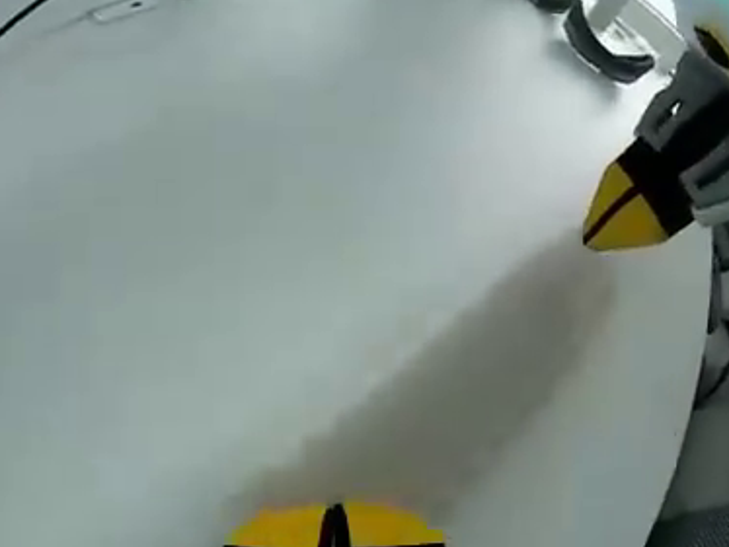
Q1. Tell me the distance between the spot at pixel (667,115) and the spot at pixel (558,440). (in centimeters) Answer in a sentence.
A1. The spot at pixel (558,440) lies at a distance from the spot at pixel (667,115) of about 18.8 cm.

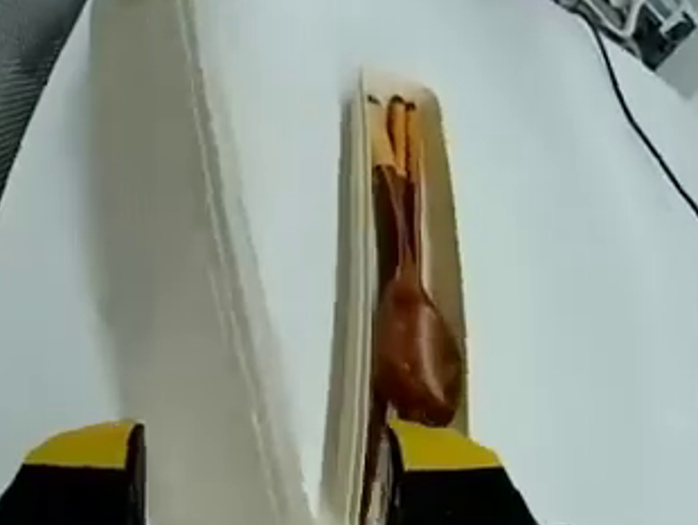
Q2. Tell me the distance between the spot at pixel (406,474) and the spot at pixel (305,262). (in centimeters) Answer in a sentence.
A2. The spot at pixel (305,262) lies at a distance from the spot at pixel (406,474) of about 13.3 cm.

